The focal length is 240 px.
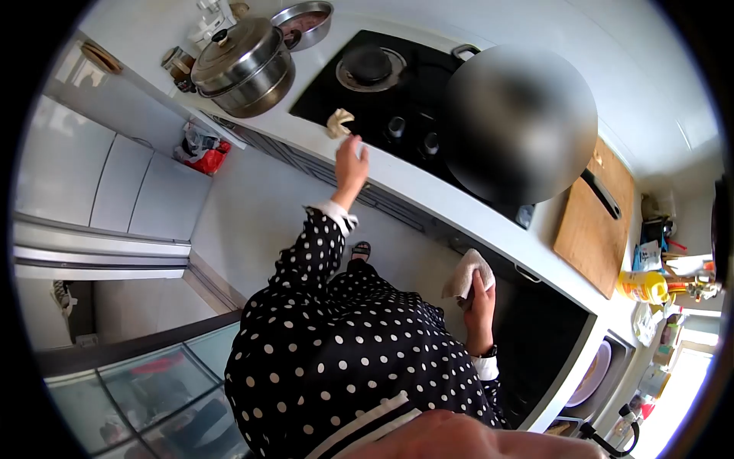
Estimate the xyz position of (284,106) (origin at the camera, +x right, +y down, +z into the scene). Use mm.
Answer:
(-266, -388, 606)

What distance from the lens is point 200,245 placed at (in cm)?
147.9

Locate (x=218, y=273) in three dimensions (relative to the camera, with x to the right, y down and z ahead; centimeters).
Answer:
(-115.4, 29.9, 147.9)

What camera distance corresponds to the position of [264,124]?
2.099 ft

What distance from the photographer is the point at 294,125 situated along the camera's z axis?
0.609 metres

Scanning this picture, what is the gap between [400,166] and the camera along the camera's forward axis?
1.821ft

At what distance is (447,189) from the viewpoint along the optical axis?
1.809 feet

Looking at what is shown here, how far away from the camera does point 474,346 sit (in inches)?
14.76

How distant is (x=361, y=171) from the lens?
464mm

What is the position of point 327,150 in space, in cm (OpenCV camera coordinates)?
(-11.7, -22.3, 58.8)

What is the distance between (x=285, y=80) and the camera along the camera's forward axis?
564mm

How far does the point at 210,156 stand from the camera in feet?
4.735
